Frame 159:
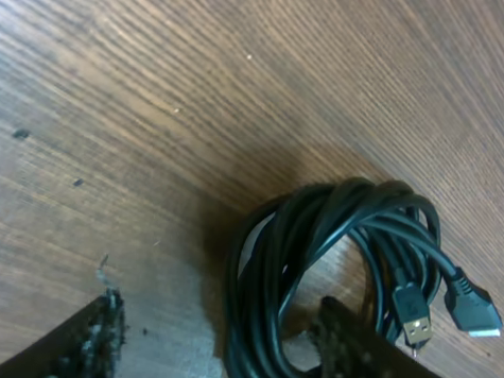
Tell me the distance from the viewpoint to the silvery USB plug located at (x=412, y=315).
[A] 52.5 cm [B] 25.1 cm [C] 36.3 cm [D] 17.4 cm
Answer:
D
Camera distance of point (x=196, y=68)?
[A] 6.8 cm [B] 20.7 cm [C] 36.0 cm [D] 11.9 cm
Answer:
D
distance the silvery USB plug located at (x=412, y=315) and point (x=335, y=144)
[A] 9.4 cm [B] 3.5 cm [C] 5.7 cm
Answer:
A
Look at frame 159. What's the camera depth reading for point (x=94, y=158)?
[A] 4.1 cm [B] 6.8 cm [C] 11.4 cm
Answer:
C
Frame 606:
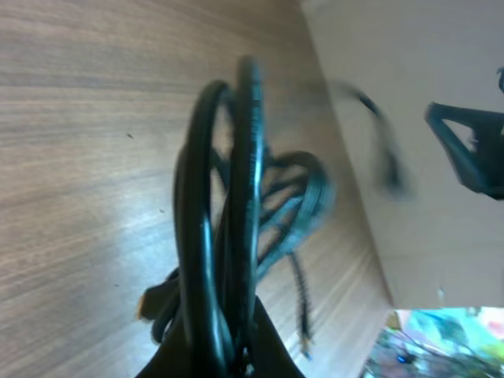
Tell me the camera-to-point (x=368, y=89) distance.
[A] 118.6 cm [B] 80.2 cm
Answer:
B
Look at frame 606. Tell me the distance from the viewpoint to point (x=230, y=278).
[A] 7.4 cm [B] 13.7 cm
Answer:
A
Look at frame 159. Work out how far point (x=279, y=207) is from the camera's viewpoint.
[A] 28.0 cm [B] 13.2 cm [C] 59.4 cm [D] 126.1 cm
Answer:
B
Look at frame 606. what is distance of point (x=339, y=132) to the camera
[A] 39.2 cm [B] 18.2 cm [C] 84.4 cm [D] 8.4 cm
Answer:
C
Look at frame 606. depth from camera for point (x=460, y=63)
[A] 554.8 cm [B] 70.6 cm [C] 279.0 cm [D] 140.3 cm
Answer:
B
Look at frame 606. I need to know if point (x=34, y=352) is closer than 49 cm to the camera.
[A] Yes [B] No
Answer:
A
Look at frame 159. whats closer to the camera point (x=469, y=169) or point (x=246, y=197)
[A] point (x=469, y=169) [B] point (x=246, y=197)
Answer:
B
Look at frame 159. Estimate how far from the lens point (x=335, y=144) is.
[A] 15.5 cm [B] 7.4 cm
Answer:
A
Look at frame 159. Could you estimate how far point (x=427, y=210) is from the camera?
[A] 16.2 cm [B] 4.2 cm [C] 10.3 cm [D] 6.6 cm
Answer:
A
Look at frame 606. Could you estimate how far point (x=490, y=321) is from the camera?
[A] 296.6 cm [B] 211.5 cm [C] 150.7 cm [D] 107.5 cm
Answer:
B
